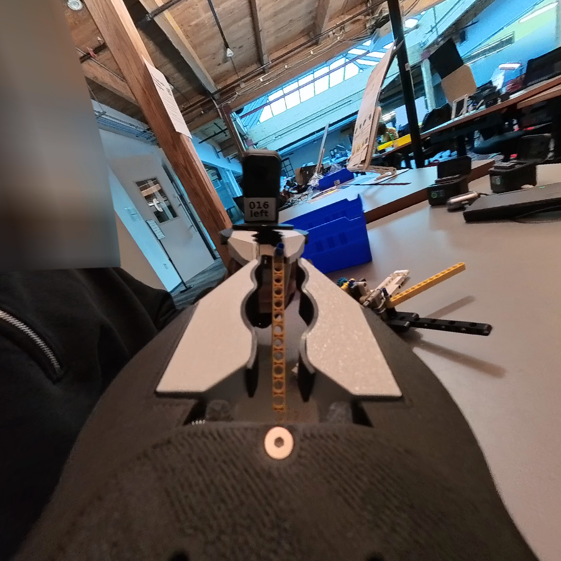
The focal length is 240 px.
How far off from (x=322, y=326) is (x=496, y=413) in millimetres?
177

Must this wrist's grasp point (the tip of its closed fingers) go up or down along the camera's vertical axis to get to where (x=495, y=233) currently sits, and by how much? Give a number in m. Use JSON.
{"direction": "up", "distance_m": 0.060}

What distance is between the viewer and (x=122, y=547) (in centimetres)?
3.8

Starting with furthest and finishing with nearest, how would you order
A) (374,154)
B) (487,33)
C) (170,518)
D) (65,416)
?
(487,33) → (374,154) → (65,416) → (170,518)

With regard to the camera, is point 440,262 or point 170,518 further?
point 440,262

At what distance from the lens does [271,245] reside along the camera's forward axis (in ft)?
0.841

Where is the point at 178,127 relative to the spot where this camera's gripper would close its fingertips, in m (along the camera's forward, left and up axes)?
(1.481, 0.707, 1.049)

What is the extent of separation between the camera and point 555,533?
0.373 feet

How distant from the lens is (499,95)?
1783 mm

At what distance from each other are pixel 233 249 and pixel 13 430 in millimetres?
232

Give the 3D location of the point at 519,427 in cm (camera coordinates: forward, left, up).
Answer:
(15.4, -15.6, -9.6)

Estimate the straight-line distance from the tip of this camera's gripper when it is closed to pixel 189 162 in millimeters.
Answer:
1869

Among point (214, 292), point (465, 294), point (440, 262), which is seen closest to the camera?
point (214, 292)

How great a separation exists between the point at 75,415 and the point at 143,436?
274 mm

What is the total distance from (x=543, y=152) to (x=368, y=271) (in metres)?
0.394

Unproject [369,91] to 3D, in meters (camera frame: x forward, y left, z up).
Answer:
(1.104, -0.419, 0.886)

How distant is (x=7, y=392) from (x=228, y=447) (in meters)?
0.276

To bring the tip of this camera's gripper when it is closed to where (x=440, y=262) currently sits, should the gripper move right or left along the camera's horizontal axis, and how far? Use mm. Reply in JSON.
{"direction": "right", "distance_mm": 244}

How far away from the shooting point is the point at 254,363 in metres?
0.074

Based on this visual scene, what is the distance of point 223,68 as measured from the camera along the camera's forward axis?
4694 millimetres

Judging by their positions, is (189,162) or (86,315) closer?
(86,315)

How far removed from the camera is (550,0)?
3.915 metres

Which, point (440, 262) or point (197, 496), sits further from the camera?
point (440, 262)

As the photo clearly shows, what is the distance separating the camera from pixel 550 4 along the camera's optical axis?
391.5 centimetres

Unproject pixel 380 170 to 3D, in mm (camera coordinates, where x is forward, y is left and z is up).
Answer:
(1131, -482, 529)

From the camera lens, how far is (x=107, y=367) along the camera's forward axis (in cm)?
30.7
